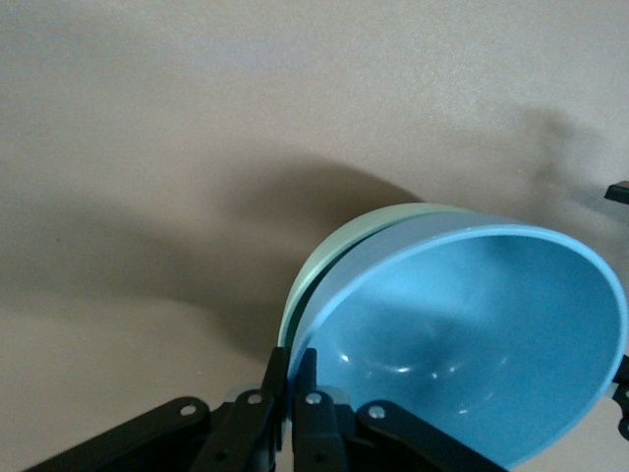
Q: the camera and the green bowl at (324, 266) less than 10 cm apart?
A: Nope
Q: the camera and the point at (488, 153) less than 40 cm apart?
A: Yep
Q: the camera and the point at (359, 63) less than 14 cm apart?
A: Nope
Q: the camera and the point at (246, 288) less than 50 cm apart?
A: Yep
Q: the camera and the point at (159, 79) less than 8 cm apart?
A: Nope
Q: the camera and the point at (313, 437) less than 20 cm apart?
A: Yep
